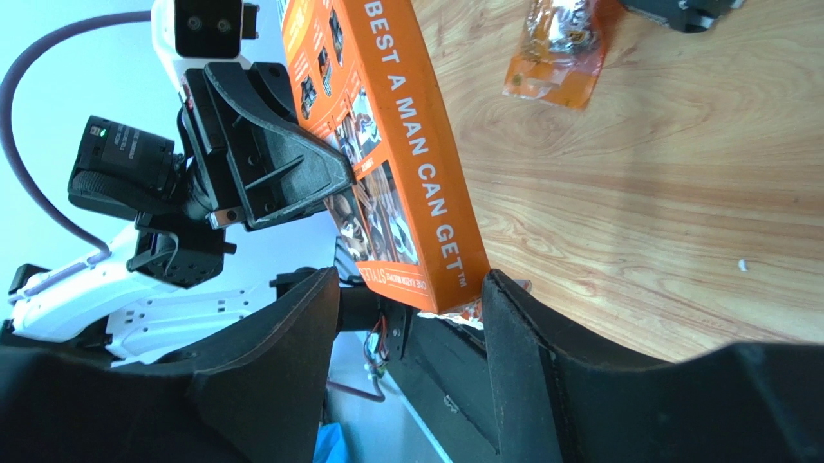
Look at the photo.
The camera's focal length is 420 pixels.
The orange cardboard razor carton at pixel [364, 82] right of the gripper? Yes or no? No.
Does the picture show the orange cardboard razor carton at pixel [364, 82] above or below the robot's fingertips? Above.
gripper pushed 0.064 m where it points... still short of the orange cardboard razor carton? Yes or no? No.
